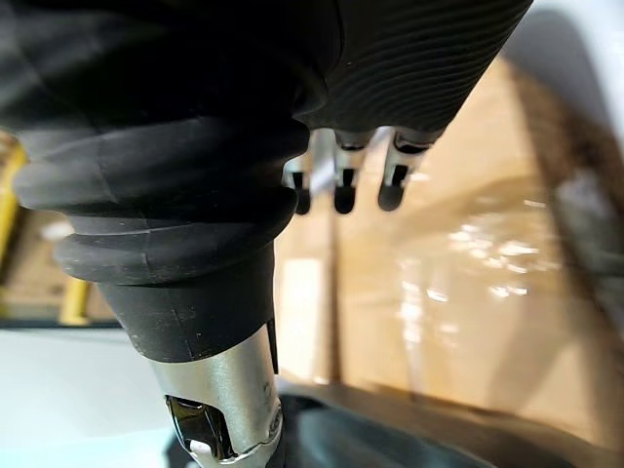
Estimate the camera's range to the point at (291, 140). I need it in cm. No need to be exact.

It's roughly 6 cm from the lens.

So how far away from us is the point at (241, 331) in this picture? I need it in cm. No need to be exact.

Roughly 8 cm.

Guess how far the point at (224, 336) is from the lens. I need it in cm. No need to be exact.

Roughly 8 cm.

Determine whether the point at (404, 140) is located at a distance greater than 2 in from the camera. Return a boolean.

True

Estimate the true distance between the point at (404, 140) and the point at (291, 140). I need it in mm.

Somewhere around 69 mm.

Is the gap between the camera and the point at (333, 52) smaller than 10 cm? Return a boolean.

True

